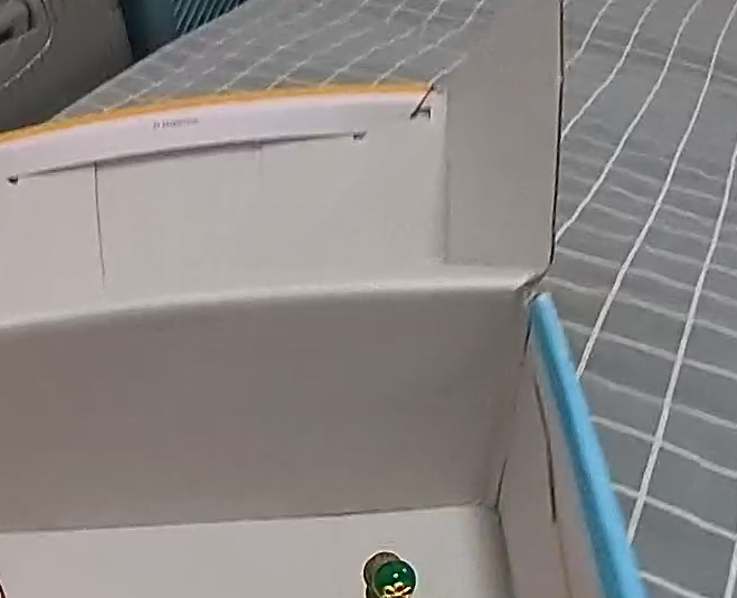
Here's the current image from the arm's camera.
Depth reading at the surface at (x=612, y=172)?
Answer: 52.7 cm
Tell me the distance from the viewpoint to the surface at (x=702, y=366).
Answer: 34.6 cm
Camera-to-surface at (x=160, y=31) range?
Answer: 85.4 cm
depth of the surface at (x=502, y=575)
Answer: 25.2 cm
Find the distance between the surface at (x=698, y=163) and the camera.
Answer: 54.4 cm
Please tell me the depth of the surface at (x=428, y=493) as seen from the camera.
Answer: 27.1 cm
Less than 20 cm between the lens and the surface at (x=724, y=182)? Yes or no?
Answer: no
